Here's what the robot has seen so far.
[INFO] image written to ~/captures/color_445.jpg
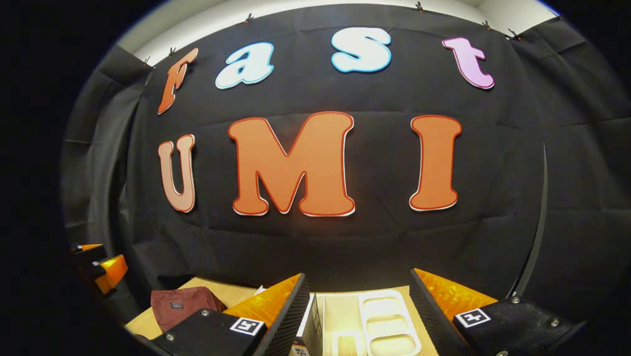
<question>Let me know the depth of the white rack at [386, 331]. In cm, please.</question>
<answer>27.7 cm</answer>
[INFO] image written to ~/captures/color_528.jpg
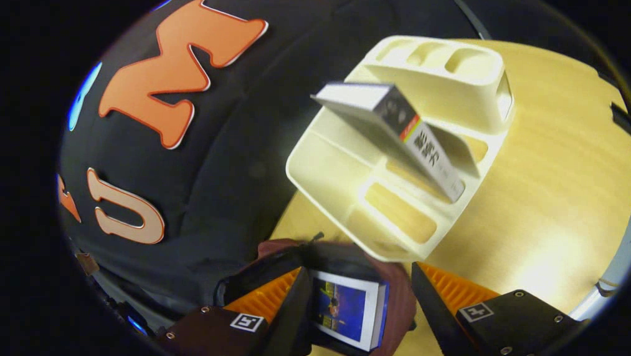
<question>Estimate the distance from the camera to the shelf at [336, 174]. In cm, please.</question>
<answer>37.5 cm</answer>
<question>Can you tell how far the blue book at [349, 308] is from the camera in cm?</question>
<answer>27.4 cm</answer>
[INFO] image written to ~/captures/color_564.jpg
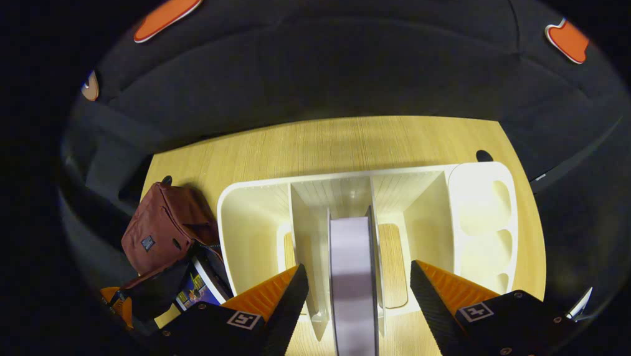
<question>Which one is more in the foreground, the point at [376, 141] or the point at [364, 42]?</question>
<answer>the point at [364, 42]</answer>
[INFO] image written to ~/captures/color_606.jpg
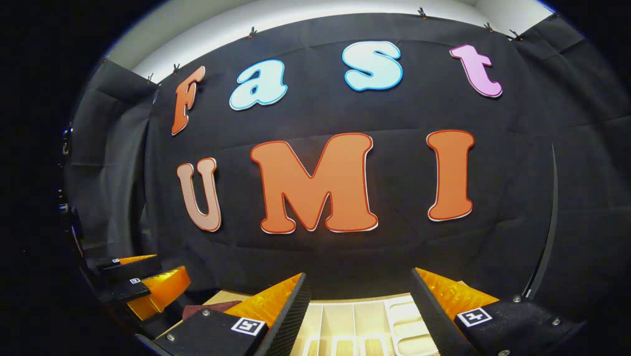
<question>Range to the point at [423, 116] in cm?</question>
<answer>50.7 cm</answer>
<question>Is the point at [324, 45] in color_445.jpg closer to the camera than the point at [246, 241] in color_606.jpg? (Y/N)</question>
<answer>Y</answer>
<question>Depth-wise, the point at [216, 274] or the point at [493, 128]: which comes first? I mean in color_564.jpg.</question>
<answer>the point at [216, 274]</answer>
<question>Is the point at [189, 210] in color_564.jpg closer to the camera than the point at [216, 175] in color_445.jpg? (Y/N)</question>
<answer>Y</answer>
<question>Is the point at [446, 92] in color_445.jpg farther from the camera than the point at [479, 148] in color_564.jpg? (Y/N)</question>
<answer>Y</answer>
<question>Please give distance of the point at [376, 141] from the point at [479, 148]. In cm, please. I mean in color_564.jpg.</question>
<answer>28.0 cm</answer>
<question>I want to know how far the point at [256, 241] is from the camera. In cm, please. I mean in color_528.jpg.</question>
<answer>64.8 cm</answer>
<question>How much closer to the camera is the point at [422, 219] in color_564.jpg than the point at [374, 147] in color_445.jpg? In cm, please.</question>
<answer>27.1 cm</answer>
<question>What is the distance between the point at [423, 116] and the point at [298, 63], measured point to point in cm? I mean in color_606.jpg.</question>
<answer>47.8 cm</answer>
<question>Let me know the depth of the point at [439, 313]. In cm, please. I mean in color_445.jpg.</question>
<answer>6.3 cm</answer>
